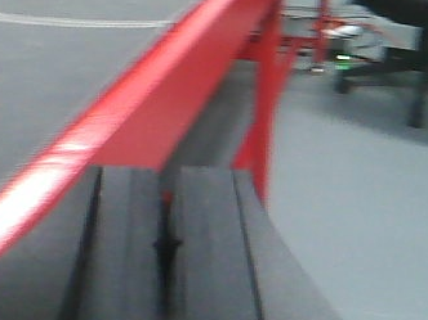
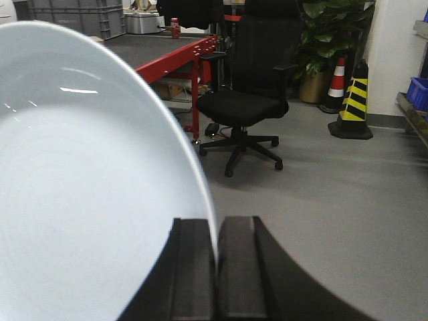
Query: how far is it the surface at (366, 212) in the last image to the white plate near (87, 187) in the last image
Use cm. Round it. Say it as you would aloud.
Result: one hundred ninety-seven centimetres
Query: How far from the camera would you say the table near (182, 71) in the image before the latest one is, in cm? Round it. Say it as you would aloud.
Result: sixty-two centimetres
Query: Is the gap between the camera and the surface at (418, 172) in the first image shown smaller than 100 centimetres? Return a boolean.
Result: false
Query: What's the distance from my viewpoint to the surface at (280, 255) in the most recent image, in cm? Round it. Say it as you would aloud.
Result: nine centimetres
